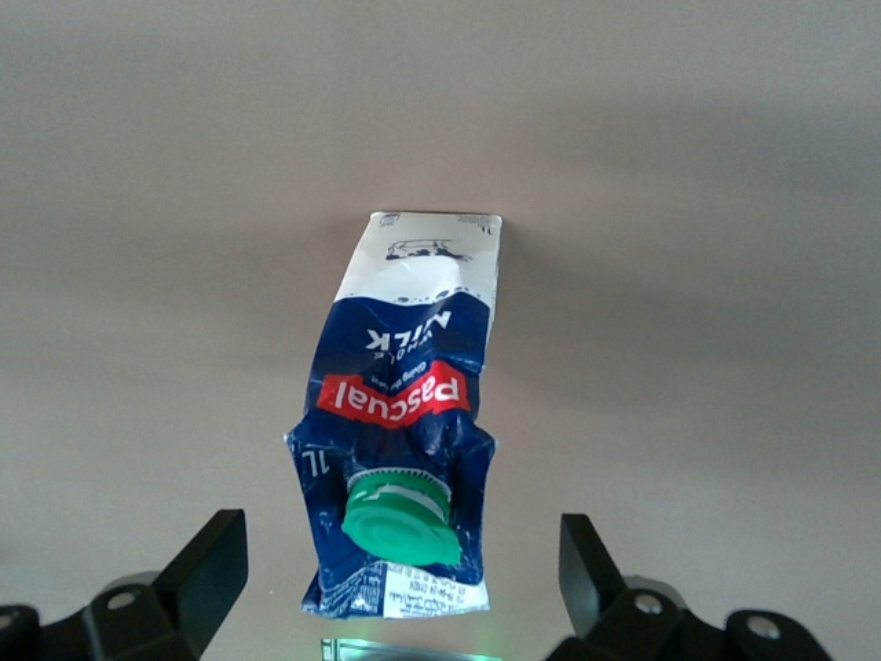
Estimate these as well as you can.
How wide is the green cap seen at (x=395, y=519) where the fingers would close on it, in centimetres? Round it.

3cm

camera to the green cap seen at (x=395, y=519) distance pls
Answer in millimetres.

144mm

